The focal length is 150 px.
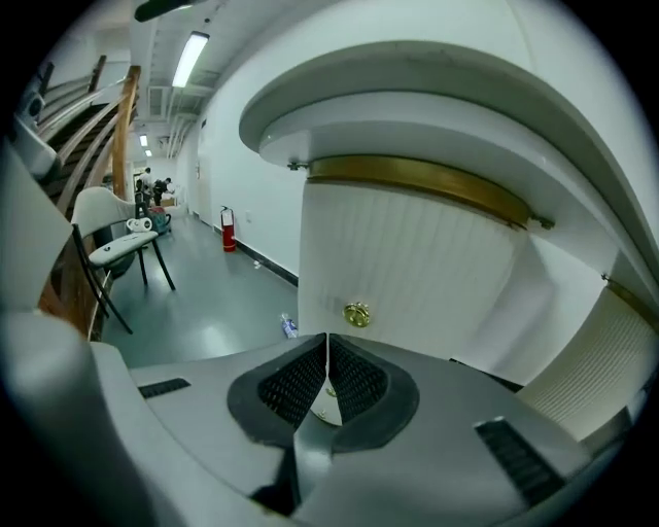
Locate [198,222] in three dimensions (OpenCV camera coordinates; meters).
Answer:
(-2.690, -0.773, 2.604)

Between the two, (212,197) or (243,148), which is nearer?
(243,148)

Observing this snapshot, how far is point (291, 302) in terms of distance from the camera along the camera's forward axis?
3.308ft

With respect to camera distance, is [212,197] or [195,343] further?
[212,197]

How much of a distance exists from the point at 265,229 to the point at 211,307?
2.338 feet

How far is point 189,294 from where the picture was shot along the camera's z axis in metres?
0.894

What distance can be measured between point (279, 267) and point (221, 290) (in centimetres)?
47.7

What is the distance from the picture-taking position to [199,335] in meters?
0.651

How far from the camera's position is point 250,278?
3.898ft

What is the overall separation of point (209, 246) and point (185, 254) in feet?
1.022

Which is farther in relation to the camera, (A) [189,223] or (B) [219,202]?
(A) [189,223]

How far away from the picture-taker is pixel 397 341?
0.432 ft

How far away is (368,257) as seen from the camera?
0.125 meters

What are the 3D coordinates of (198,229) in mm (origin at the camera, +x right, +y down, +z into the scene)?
(-2303, -553, 2242)

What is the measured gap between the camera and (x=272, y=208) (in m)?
1.080

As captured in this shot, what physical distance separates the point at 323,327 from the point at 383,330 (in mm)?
81

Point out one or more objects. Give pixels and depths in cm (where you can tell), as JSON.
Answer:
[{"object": "round brass knob", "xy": [357, 314], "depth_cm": 13.7}, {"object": "fire extinguisher", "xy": [229, 230], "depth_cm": 147.3}, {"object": "chair", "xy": [118, 248]}]

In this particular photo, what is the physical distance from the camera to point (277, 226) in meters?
1.100
